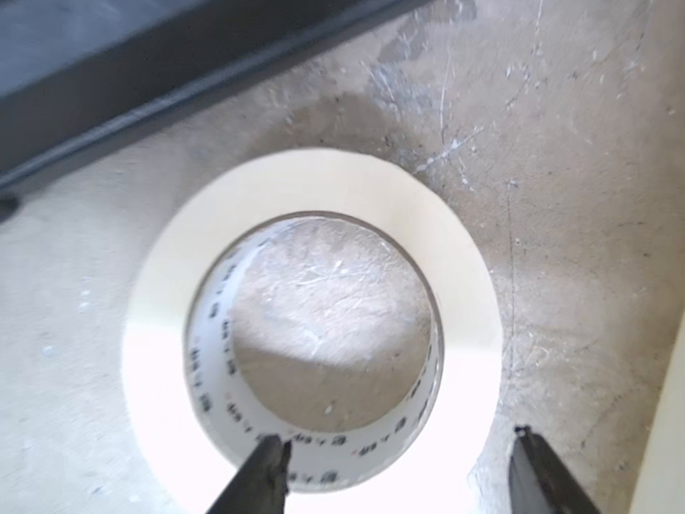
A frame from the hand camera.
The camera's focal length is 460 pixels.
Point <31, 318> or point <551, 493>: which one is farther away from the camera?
Point <31, 318>

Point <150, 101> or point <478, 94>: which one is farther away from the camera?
Point <478, 94>

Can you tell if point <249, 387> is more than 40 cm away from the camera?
No

